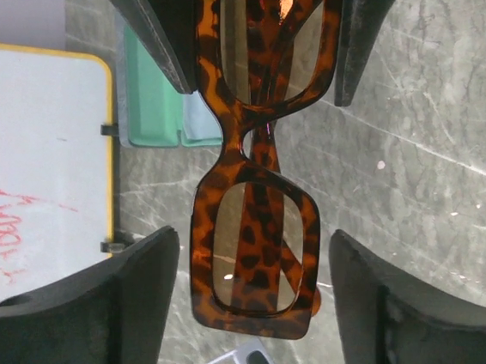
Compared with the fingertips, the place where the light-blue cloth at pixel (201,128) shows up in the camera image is higher.
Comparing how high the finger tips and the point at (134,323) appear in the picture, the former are higher.
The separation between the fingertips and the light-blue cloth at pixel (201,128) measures 10.8 inches.
